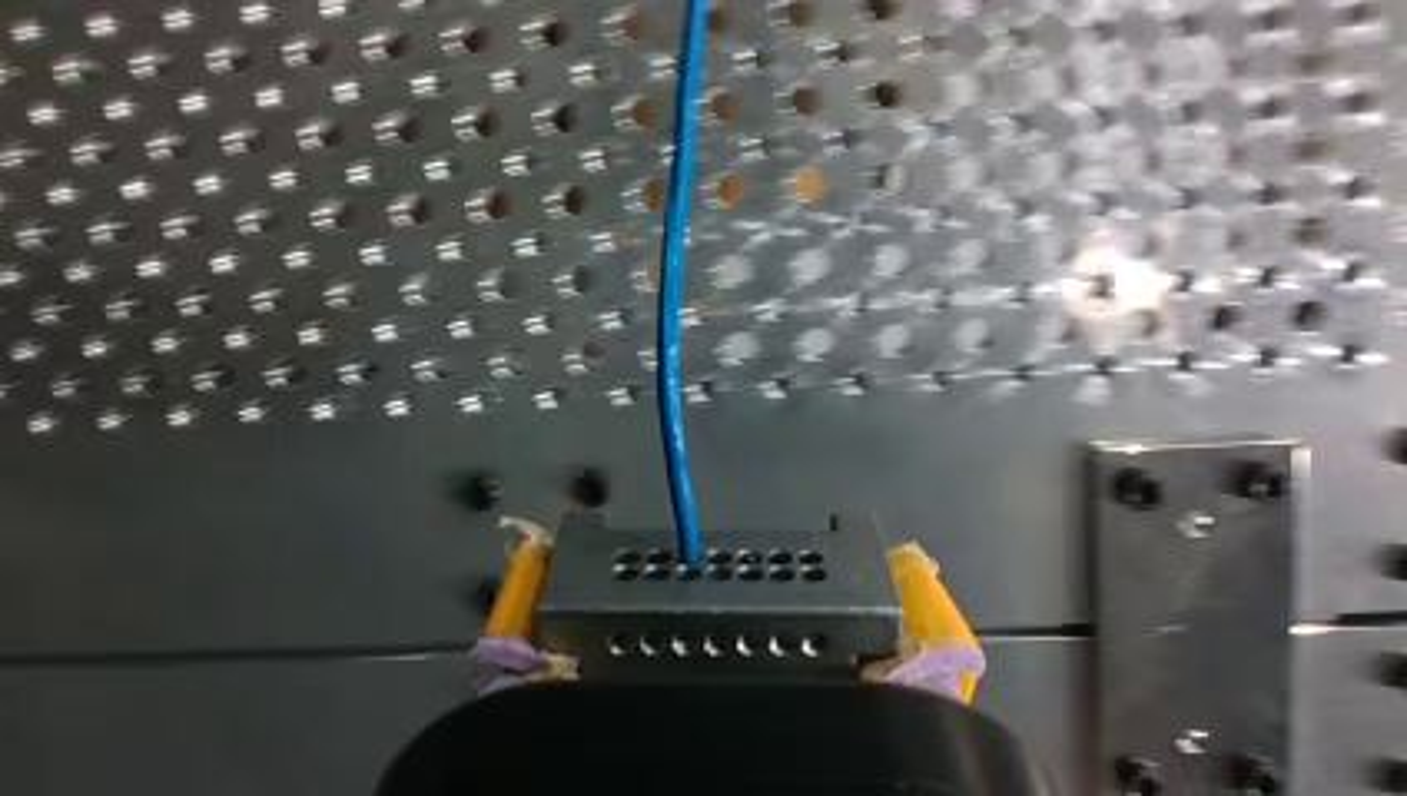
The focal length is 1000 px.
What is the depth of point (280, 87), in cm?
25.2
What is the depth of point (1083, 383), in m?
0.253
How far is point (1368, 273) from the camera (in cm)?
24.3
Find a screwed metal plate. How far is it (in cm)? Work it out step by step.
Location: (1186, 582)
Edge pixels: (1090, 618), (1292, 618)
Size in pixels = 1292 - 1090 = 202 px
Actual size ≈ 4.9 cm
Depth = focal length · actual size / size in pixels = 1000 · 4.9 / 202 = 24.3 cm
